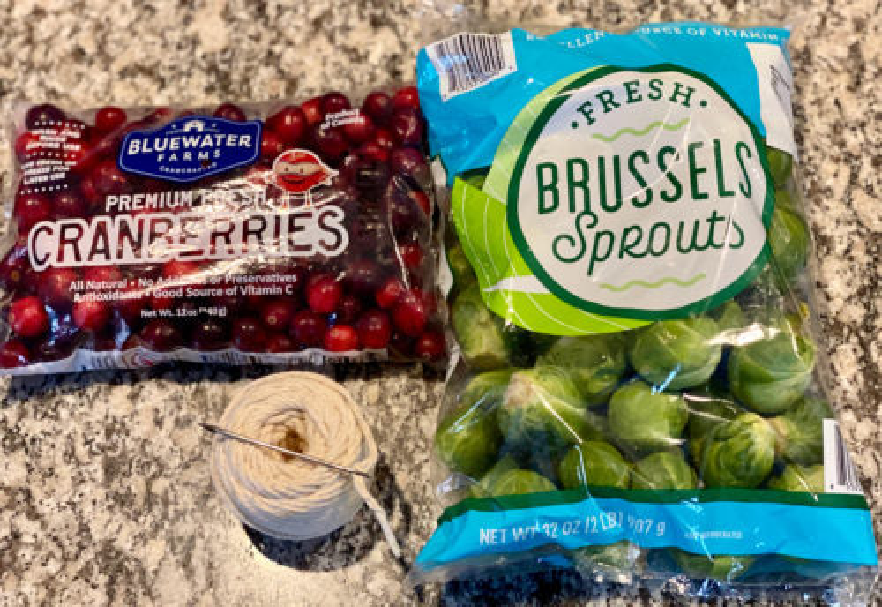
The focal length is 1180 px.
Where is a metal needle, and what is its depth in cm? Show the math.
Pixel: (281, 449)
Edges: (200, 424), (369, 477)
Size in the image = √((369 - 200)² + (477 - 424)²) = 177 px
Real size ≈ 7.9 cm
Distance = focal length × real size / size in the image = 1180 × 7.9 / 177 = 52.7 cm
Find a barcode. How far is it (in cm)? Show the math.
Pixel: (471, 60)
Edges: (436, 69), (514, 50)
Size in the image = √((514 - 436)² + (69 - 50)²) = 80 px
Real size ≈ 3.9 cm
Distance = focal length × real size / size in the image = 1180 × 3.9 / 80 = 57.5 cm
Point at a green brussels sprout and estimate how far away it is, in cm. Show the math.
Pixel: (545, 412)
Edges: (503, 397), (602, 429)
Size in the image = √((602 - 503)² + (429 - 397)²) = 104 px
Real size ≈ 4.5 cm
Distance = focal length × real size / size in the image = 1180 × 4.5 / 104 = 51.1 cm
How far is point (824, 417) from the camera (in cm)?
51.6
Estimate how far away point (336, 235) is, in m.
0.566
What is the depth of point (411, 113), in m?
0.598
